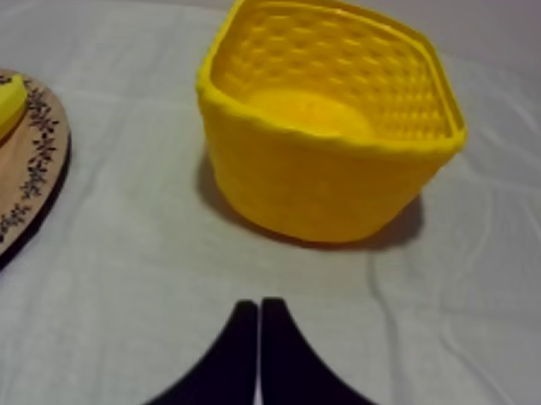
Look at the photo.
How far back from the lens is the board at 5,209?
The camera is 29.9 centimeters from the board at 5,209.
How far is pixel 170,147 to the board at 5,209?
About 14.7 centimeters, straight-line.
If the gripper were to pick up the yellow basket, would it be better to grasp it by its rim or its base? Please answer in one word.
Rim
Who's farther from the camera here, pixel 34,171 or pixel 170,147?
Pixel 170,147, I'd say.
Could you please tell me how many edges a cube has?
Twelve edges
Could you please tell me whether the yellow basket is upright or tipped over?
Upright
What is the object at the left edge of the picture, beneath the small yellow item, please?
It is a round wooden board with a dark floral pattern along its rim.
